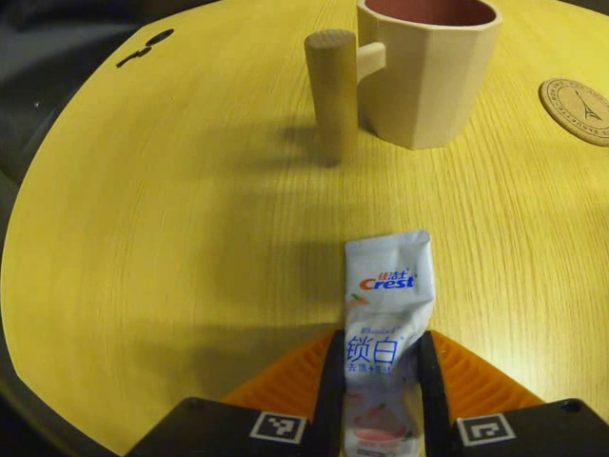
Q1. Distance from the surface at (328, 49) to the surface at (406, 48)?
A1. 45 mm

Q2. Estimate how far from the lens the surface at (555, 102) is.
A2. 170 mm

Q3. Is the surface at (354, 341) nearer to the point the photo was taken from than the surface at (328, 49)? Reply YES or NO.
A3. NO

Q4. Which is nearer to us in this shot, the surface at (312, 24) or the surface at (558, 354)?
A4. The surface at (558, 354)

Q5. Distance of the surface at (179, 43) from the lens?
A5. 334 mm

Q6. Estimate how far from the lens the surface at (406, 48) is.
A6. 116 mm

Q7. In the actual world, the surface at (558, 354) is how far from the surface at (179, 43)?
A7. 547 mm

